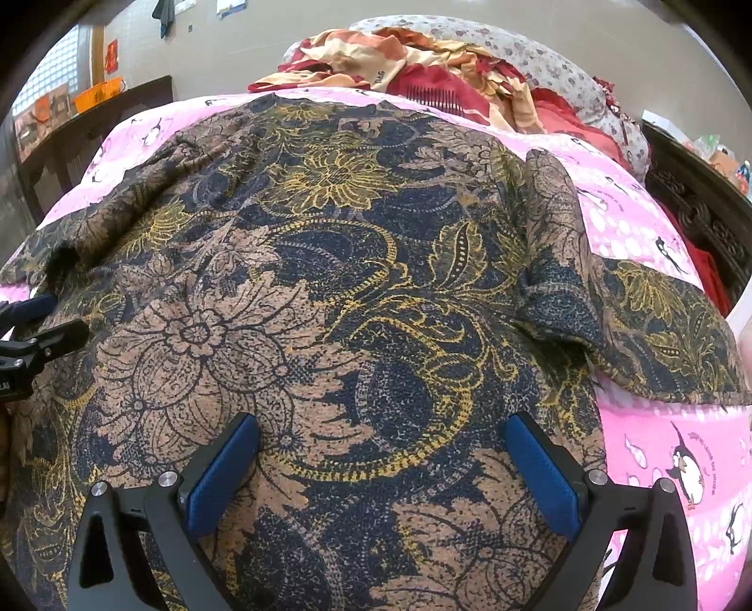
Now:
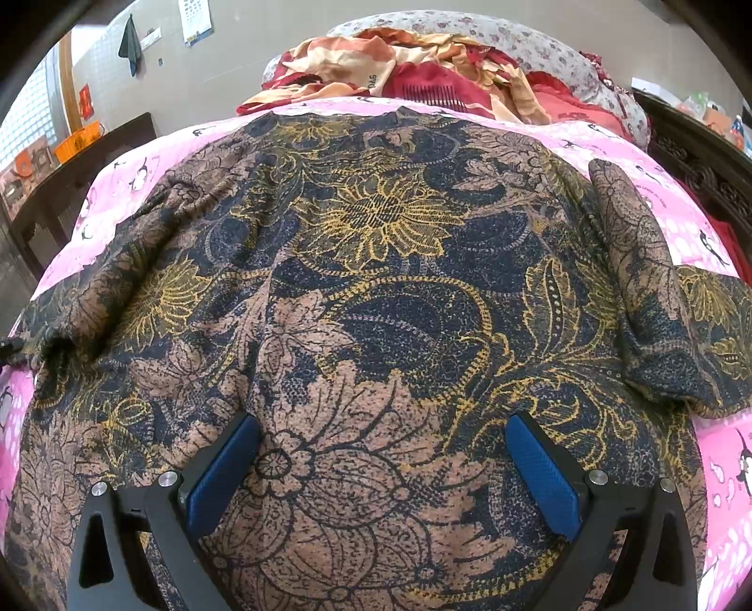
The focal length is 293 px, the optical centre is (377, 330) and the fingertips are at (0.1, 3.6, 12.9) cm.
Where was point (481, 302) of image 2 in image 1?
[391, 241]
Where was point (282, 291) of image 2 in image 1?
[241, 224]
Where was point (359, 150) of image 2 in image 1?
[331, 131]
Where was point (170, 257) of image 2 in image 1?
[165, 200]
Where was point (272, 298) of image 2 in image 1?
[232, 227]
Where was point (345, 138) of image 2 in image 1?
[324, 121]
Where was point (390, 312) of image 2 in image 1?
[313, 241]
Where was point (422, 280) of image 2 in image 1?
[346, 223]
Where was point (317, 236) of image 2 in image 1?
[279, 190]
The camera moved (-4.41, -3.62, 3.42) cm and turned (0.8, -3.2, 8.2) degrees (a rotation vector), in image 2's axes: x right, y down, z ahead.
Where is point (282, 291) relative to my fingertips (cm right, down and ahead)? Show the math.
Same point in image 1: (241, 224)
Lens distortion: too large to triangulate
Estimated depth ≈ 14.6 cm
Right of the camera ≈ -5.0 cm
Down from the camera ≈ -2.0 cm
Offset = (right, down, depth) - fingertips = (-5.0, -2.0, 14.6) - (0.1, 3.6, 12.9) = (-5.1, -5.6, 1.7) cm
Between the fingers? no
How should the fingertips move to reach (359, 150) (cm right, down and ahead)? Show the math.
Same point in image 1: (331, 131)
Lens distortion: too large to triangulate
Estimated depth ≈ 21.9 cm
Right of the camera ≈ -1.6 cm
Down from the camera ≈ -15.6 cm
Offset = (right, down, depth) - fingertips = (-1.6, -15.6, 21.9) - (0.1, 3.6, 12.9) = (-1.7, -19.2, 9.0) cm
Between the fingers? no
